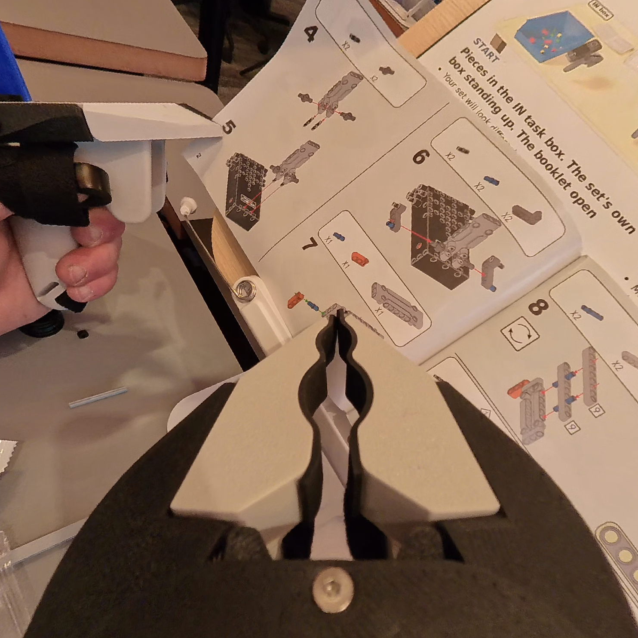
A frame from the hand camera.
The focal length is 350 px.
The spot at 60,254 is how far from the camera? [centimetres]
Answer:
Roughly 22.5 centimetres.
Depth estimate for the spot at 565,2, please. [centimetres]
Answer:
Roughly 17.1 centimetres.
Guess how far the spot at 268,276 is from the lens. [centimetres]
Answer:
Roughly 17.6 centimetres.
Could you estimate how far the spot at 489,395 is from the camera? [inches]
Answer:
Roughly 5.5 inches.
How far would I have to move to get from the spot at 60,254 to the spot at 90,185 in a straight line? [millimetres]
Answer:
Roughly 57 millimetres.
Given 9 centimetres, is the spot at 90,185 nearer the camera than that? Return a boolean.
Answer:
False
